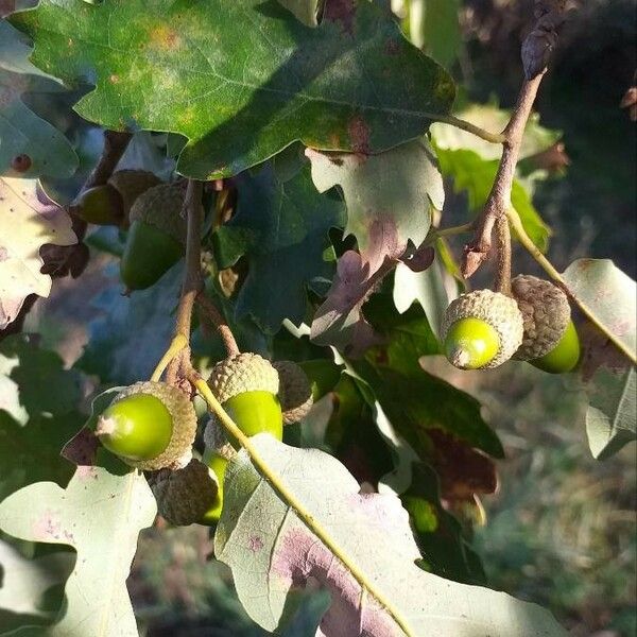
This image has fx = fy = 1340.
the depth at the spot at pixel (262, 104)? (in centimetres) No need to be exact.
25

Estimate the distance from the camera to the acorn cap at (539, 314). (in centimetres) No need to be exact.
25

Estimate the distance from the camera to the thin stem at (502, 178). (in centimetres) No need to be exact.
24

